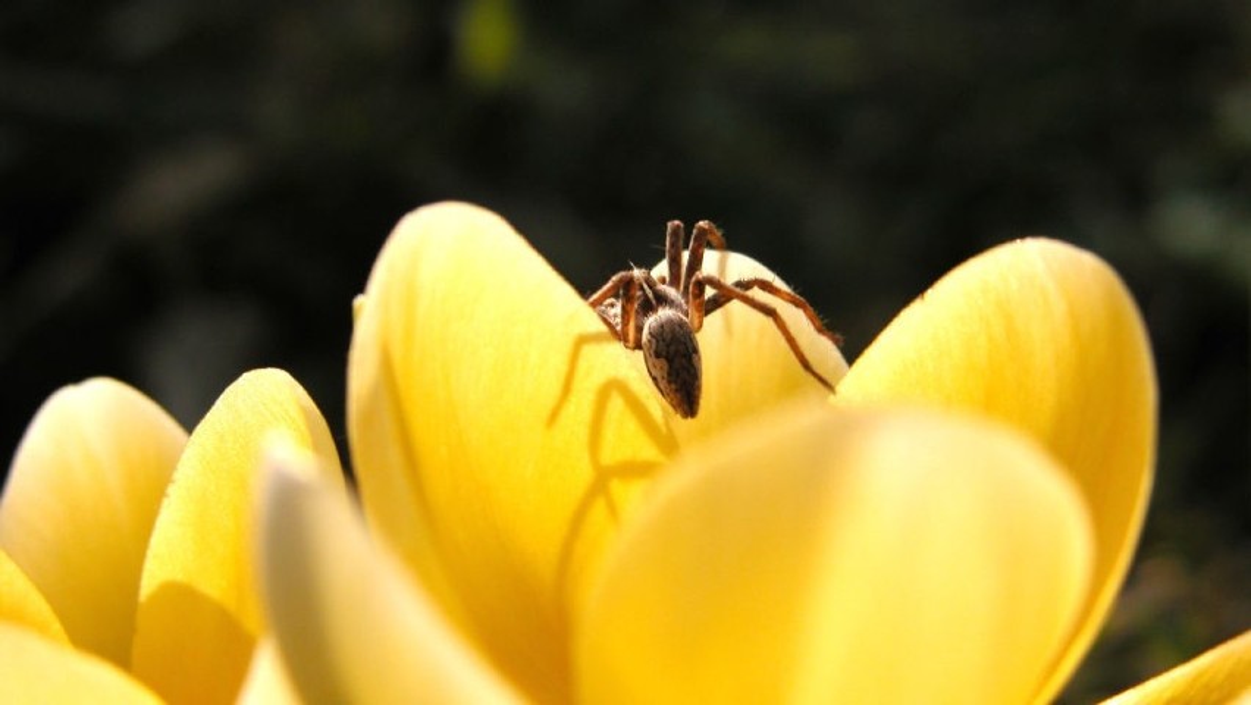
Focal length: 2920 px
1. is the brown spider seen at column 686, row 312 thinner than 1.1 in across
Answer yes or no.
Yes.
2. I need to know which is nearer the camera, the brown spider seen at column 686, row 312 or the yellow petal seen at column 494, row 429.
The yellow petal.
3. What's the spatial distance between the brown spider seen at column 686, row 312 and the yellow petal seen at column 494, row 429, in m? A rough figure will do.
0.05 m.
